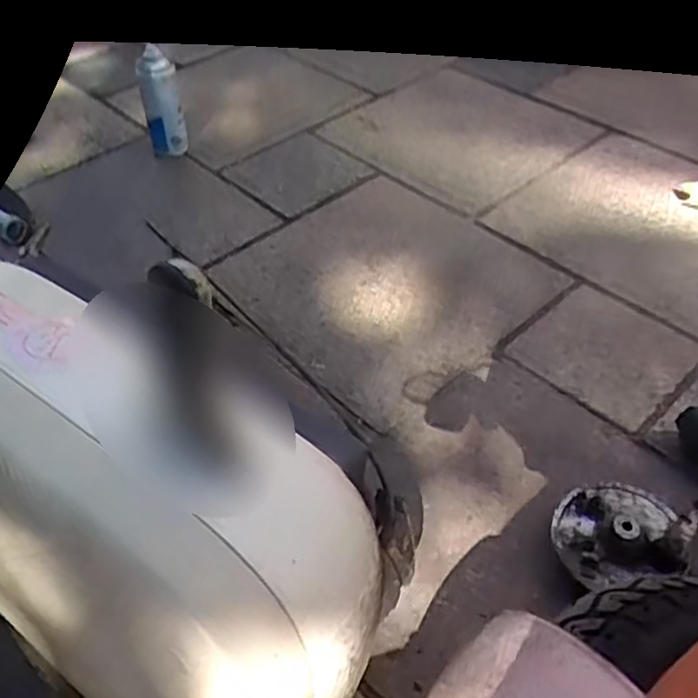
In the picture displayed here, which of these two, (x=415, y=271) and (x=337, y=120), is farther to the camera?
(x=337, y=120)

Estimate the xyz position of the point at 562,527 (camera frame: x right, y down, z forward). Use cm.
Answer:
(20.9, 17.5, 68.0)

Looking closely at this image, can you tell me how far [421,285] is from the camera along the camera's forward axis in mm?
984

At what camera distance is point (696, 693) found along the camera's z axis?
0.761 feet

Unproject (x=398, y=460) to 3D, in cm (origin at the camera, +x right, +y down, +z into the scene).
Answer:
(5.6, 12.5, 77.7)

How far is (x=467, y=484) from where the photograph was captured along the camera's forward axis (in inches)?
30.06

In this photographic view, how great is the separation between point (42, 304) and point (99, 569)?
9.65 inches

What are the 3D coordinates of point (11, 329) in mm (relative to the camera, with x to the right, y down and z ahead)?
(-251, -15, 516)

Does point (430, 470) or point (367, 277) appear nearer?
point (430, 470)

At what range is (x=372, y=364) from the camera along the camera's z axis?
90.5cm

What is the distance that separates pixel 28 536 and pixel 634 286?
2.730ft

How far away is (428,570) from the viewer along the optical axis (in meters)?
0.70

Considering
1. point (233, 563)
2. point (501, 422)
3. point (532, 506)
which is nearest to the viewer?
point (233, 563)

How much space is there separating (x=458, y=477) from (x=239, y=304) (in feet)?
1.21

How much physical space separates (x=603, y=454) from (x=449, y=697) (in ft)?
1.53

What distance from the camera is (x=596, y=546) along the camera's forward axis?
66.3cm

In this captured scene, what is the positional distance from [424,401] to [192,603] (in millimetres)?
497

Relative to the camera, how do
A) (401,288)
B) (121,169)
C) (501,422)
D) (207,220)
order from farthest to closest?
(121,169), (207,220), (401,288), (501,422)

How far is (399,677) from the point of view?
0.63m

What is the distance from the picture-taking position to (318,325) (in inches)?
37.25

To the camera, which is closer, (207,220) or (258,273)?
(258,273)

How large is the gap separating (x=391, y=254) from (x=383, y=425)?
1.002 feet

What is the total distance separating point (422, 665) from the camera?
0.64 metres
